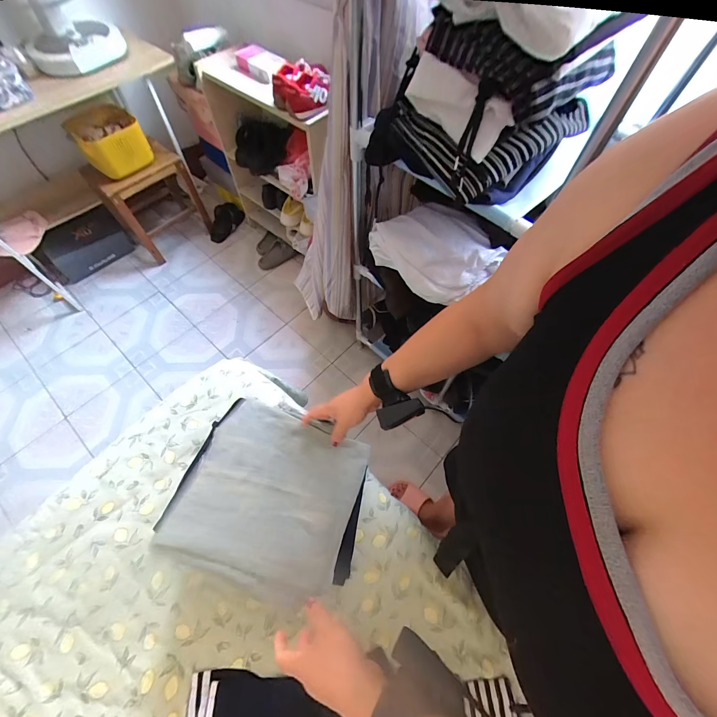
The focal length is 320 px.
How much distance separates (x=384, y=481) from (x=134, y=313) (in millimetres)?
1359

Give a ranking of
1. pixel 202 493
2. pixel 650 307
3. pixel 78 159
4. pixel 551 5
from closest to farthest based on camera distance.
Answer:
pixel 650 307 < pixel 551 5 < pixel 202 493 < pixel 78 159

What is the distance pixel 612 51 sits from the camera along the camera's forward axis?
507 mm

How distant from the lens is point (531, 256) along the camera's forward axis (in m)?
0.252

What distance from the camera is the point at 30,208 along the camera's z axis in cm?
137.0

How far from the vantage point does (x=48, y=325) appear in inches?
56.40

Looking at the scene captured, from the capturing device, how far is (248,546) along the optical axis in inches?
19.14

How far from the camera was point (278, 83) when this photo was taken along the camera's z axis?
3.252 feet

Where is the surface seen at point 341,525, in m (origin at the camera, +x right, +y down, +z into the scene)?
(-0.029, 0.282, 0.543)

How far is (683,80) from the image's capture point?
0.590 meters

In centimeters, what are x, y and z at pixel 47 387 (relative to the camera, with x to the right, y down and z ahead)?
(-127.7, 12.0, 131.7)

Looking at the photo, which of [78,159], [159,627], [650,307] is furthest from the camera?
[78,159]

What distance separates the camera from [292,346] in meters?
1.438

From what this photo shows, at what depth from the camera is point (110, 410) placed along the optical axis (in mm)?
1271

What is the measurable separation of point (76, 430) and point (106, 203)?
1009 mm

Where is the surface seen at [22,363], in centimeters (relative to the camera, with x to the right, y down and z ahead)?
(-142.1, 2.1, 135.7)

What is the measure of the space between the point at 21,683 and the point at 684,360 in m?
0.950

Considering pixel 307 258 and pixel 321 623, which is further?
pixel 307 258

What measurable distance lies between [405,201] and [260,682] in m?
1.247

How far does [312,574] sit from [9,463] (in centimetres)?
139.9

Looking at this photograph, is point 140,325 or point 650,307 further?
point 140,325

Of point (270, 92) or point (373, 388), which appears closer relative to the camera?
point (373, 388)

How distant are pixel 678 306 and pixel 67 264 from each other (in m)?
2.094
